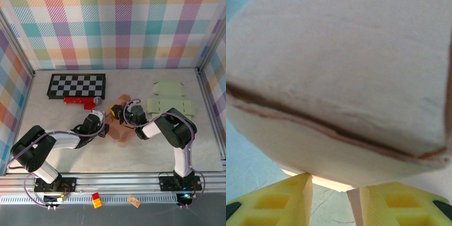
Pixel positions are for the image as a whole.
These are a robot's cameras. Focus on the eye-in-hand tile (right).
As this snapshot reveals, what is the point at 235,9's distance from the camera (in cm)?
15.5

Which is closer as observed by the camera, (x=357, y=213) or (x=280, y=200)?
(x=280, y=200)

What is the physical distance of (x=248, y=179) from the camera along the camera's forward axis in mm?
110

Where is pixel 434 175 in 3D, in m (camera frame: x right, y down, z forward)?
(0.074, 0.048, 0.143)

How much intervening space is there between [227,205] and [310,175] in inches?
1.37

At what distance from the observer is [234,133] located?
0.12 meters

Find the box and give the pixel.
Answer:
(337, 85)

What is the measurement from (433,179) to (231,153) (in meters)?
0.14

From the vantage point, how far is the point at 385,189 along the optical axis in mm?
73

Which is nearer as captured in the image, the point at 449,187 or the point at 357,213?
the point at 357,213

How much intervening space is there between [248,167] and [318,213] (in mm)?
52

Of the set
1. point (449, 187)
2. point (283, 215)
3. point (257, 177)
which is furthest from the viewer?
point (449, 187)

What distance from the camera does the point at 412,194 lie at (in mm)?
69

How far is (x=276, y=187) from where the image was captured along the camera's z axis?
7.4cm

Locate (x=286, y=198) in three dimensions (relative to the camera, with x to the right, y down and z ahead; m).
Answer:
(-0.020, 0.032, 0.069)

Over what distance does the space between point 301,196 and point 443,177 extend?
12.4 cm

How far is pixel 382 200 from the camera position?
0.215ft

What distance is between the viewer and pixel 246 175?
111mm
